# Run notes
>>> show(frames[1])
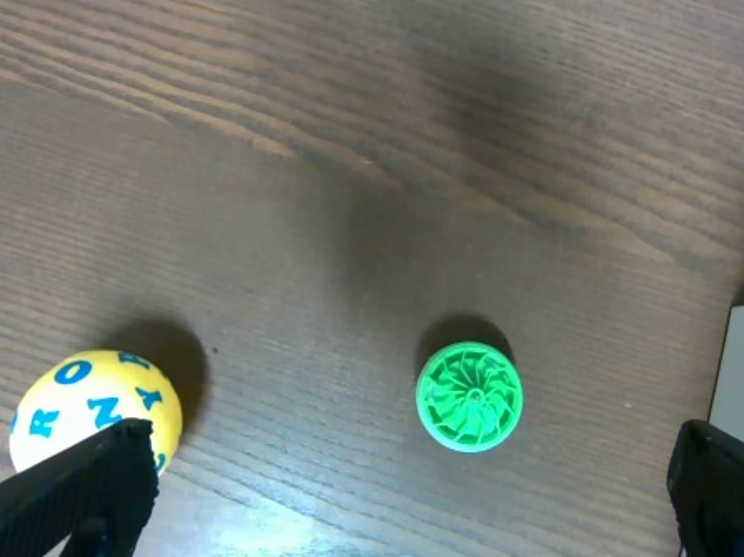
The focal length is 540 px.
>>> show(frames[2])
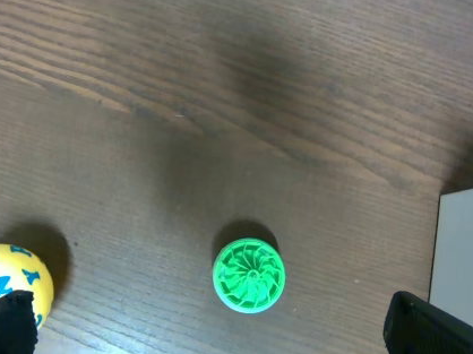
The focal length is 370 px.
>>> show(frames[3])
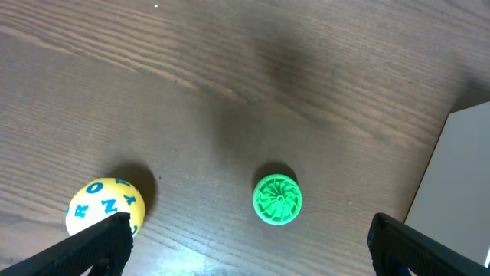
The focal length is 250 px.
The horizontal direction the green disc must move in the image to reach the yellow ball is left.
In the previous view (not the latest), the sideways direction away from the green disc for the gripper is left.
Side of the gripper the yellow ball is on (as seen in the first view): left
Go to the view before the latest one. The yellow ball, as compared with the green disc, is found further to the left in the image.
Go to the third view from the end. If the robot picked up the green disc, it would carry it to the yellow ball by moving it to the left in the frame.
